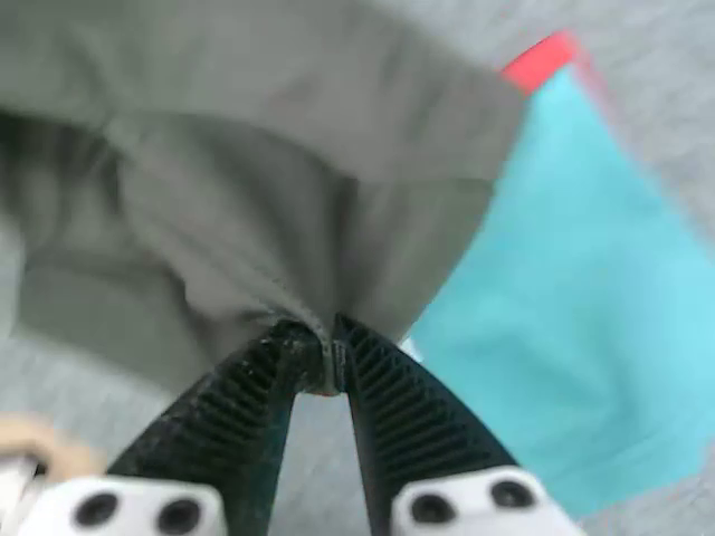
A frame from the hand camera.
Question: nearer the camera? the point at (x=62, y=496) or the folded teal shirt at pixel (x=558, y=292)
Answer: That's the point at (x=62, y=496).

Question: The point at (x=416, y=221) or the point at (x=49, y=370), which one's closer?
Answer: The point at (x=416, y=221) is nearer.

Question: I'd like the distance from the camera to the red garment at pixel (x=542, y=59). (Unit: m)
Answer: Depth: 0.243 m.

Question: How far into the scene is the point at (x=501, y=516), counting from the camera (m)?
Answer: Approximately 0.072 m.

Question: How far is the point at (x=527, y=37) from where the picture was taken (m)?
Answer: 0.257 m or so.

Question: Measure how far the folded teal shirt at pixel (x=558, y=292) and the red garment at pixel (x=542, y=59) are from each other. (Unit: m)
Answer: It's about 0.111 m.

